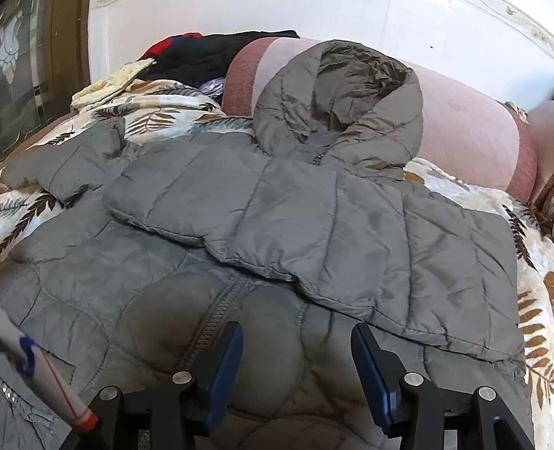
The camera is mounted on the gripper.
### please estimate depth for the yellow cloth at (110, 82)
Approx. 63.3 cm.

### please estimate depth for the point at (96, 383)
Approx. 10.6 cm.

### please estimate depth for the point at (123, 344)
Approx. 13.0 cm.

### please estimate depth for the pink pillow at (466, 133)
Approx. 42.4 cm.

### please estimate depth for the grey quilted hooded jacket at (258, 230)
Approx. 19.0 cm.

